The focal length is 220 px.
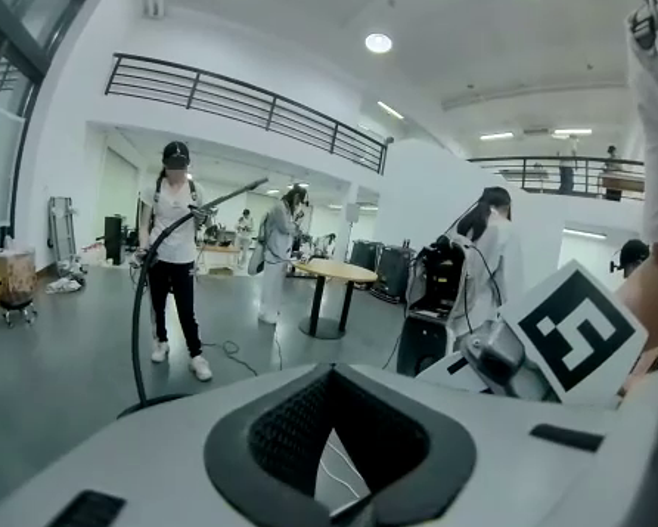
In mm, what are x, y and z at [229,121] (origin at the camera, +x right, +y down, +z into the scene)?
(-1940, -2748, 3683)

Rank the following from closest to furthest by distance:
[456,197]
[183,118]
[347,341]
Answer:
1. [347,341]
2. [183,118]
3. [456,197]

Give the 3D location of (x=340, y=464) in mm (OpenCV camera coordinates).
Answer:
(59, 1127, 1004)

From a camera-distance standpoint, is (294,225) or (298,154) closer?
(294,225)

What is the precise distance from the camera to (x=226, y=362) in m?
1.702

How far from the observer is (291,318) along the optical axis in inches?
114.57

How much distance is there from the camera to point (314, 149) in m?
4.743

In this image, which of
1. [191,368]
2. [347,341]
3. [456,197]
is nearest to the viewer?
[191,368]

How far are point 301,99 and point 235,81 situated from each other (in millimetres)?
1574

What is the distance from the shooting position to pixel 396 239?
5.184 m

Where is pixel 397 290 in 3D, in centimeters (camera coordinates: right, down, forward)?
(138.8, 54.1, 438.3)

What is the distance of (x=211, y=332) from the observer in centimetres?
210.8

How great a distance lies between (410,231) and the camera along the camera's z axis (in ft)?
16.030

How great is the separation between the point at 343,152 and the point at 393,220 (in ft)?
7.189

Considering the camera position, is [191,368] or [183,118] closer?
[191,368]

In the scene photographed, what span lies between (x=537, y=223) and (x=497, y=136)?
624.3 centimetres

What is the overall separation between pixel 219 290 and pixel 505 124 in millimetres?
10384

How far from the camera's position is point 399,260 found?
4330 mm

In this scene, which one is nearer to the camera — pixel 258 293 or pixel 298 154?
pixel 258 293

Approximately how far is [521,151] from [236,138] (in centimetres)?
978.3

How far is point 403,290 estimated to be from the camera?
446.9cm

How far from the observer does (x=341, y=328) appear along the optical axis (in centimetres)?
278.0

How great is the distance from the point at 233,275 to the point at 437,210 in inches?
179.04
